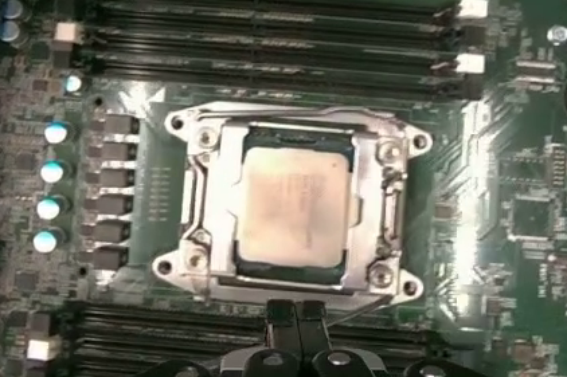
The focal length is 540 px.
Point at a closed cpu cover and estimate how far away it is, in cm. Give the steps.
Location: (212, 192)
Edge pixels: (183, 195), (404, 215)
Size in pixels = sqrt((404 - 183)^2 + (215 - 195)^2) = 222 px
True size ≈ 8.3 cm
Depth = focal length * true size / size in pixels = 540 * 8.3 / 222 = 20.2 cm
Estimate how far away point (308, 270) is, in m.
0.20
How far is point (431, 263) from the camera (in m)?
0.20
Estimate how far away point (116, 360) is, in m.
0.20
